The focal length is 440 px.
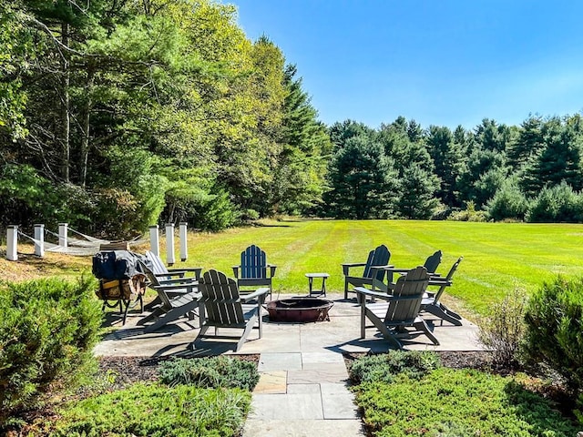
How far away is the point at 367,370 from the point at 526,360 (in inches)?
48.8

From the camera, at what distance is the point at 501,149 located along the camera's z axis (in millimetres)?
57000

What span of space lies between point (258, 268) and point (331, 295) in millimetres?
1506

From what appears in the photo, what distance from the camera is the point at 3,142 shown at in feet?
43.8

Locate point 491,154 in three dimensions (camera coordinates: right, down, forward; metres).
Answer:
(22.40, -7.19, 49.59)

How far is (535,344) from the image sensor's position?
3.32m

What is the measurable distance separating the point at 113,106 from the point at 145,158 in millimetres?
2115

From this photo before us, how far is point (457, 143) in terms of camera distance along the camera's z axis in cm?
5722

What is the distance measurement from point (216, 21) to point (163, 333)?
50.0 feet

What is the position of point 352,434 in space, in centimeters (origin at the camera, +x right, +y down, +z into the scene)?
(38, 135, 276)

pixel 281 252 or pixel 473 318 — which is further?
pixel 281 252

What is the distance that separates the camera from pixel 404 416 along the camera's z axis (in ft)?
9.36

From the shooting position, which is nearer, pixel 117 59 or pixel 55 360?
pixel 55 360

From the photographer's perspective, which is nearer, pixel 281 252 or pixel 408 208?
pixel 281 252

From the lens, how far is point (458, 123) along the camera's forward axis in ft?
197

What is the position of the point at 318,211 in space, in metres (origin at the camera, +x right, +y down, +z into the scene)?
(2.72, -0.69, 44.81)

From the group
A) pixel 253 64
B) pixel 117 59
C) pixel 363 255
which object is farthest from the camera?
pixel 253 64

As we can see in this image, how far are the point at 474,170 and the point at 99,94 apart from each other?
151 ft

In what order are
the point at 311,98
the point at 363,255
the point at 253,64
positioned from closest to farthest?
1. the point at 363,255
2. the point at 253,64
3. the point at 311,98

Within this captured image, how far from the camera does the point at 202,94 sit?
17.5 m

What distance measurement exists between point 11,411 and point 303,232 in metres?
21.3

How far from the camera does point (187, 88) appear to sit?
14.3 metres

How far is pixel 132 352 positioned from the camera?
4613 mm
